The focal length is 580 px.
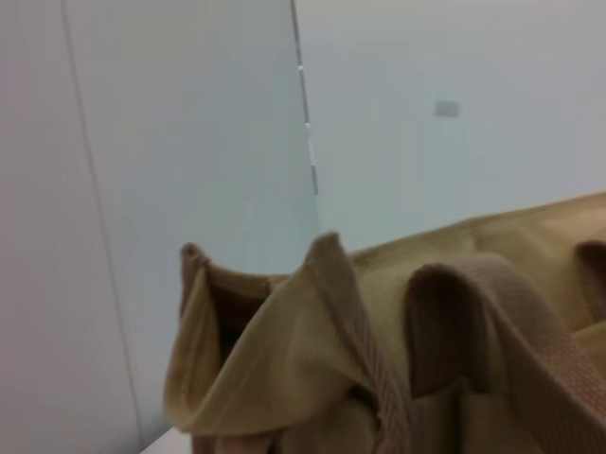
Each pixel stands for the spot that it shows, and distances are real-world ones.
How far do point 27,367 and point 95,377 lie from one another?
0.076 metres

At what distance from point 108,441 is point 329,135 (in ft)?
1.734

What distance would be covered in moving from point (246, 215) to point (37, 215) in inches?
11.67

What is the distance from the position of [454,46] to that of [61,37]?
50.7 cm

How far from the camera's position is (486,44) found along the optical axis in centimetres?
76.8

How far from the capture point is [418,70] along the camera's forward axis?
0.813 m

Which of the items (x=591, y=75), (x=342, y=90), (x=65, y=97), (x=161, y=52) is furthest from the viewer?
(x=342, y=90)

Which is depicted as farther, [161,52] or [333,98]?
[333,98]

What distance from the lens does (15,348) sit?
1.632 feet

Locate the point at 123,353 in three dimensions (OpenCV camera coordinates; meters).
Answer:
(-0.179, 0.128, 0.601)

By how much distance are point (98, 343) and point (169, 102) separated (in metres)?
0.265

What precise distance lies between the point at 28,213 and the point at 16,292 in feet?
0.224

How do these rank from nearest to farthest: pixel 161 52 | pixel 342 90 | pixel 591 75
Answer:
pixel 161 52 → pixel 591 75 → pixel 342 90

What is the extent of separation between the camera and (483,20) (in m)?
0.764

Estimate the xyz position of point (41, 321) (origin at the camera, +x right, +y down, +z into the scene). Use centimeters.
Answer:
(-22.7, 8.2, 51.8)

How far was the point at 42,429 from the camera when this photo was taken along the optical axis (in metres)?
0.523

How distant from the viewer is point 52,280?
1.711 feet

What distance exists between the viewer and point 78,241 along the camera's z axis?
0.542 meters

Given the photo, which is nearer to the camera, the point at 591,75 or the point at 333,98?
the point at 591,75

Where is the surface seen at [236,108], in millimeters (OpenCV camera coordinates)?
(-77, -154, 733)

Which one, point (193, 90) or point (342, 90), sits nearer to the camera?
point (193, 90)

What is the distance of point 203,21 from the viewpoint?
680 mm

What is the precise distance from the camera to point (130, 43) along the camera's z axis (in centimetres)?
58.4
